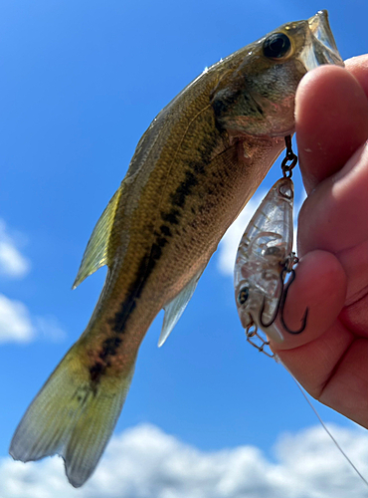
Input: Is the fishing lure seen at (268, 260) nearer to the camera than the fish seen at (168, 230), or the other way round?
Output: The fishing lure
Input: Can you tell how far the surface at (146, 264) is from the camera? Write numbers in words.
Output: Seventeen centimetres
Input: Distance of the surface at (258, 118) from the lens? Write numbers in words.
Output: Seventeen centimetres
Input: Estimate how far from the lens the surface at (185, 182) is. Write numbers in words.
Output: Seventeen centimetres
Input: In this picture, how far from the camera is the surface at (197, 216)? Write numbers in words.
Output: Seventeen centimetres
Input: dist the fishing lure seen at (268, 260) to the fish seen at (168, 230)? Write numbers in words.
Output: Four centimetres
